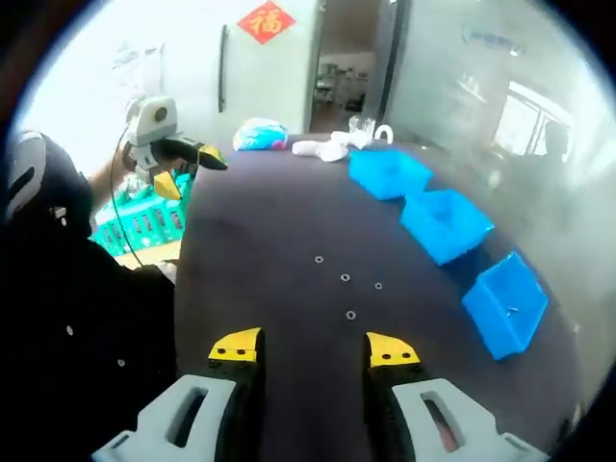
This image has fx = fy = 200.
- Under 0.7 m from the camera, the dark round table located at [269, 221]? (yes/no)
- yes
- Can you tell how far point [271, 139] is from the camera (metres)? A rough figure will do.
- 0.47 m
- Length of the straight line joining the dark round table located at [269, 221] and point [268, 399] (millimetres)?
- 232 mm
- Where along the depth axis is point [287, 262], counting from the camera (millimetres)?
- 244 mm
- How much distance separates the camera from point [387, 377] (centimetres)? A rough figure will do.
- 6 cm
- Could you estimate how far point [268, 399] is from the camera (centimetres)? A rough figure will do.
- 13 cm
